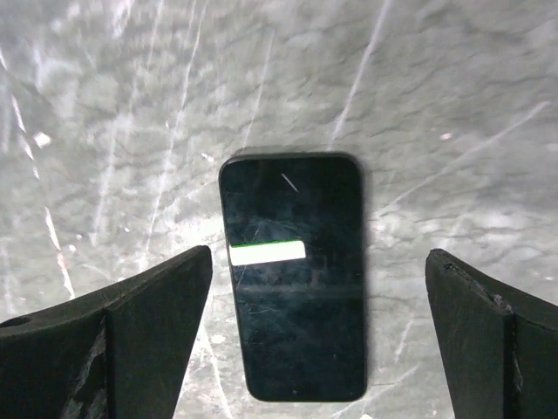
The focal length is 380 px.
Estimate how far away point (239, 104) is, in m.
0.18
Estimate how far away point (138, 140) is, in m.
0.19
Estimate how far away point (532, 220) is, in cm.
19.0
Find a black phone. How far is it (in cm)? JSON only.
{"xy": [291, 194], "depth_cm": 18.9}
